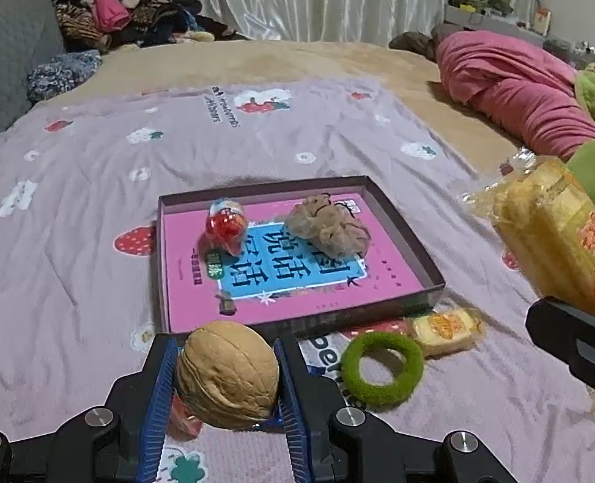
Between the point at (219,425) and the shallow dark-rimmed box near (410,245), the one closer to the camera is the point at (219,425).
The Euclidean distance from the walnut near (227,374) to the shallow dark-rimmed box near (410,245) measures 40.7 centimetres.
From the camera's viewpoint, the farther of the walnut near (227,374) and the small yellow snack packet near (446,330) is the small yellow snack packet.
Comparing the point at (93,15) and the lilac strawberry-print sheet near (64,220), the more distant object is the point at (93,15).
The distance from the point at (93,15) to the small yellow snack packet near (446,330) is 181.3 centimetres.
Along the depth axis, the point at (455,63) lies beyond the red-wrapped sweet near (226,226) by 48.5 centimetres.
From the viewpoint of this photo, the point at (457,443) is 7.1 centimetres away.
